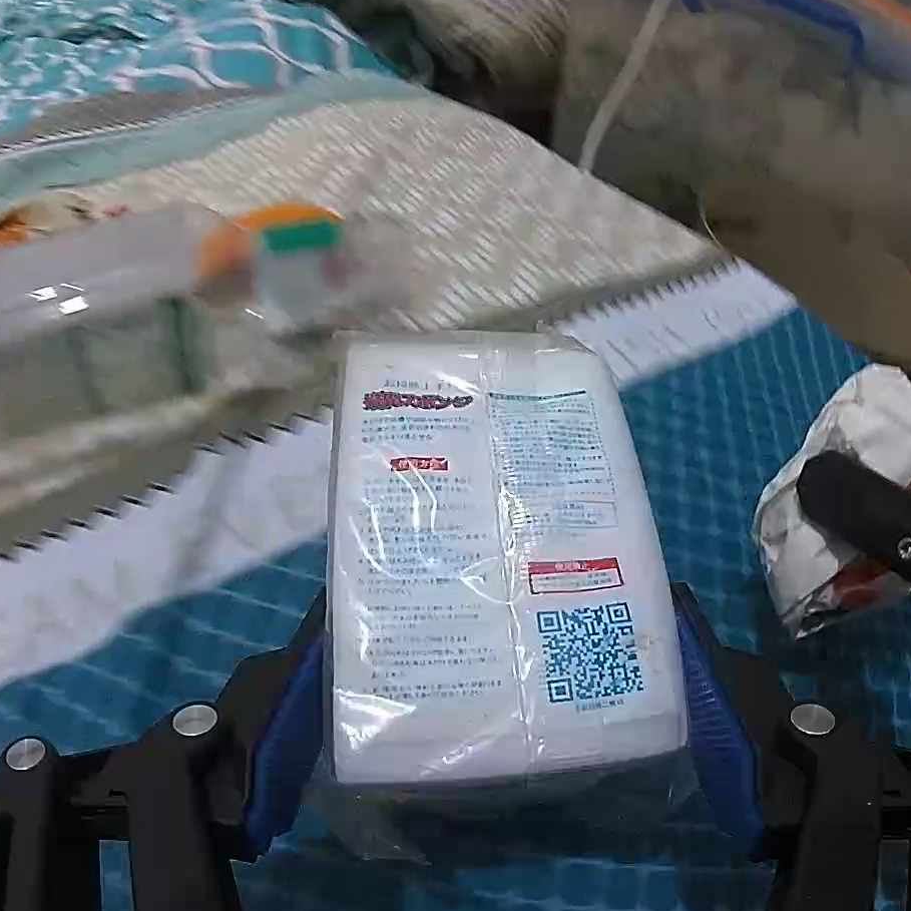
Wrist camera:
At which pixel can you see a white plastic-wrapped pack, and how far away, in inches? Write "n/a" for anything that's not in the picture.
(497, 550), 4in
